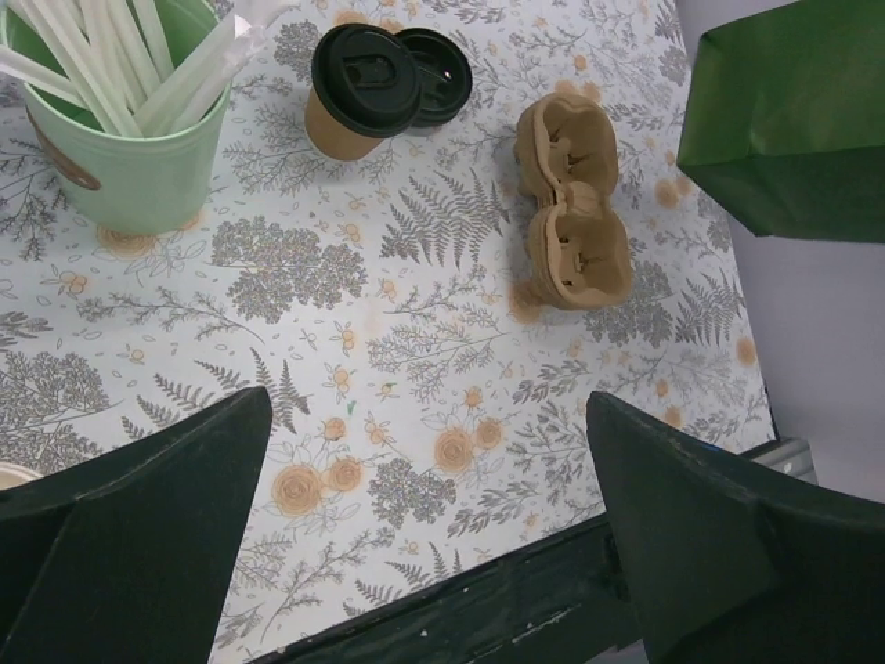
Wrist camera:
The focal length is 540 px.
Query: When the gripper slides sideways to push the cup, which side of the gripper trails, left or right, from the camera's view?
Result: right
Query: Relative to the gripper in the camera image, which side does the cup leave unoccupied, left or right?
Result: right
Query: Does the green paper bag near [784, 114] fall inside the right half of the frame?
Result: yes
